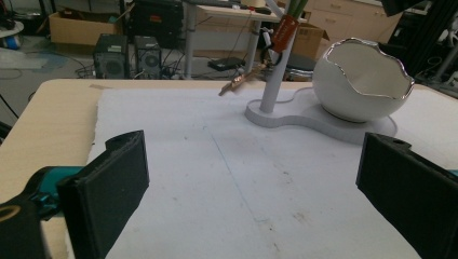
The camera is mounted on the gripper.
The span of the white egg-shaped bowl from edge to edge is five inches.
From the viewpoint of this photo, the white egg-shaped bowl is sixteen inches away.
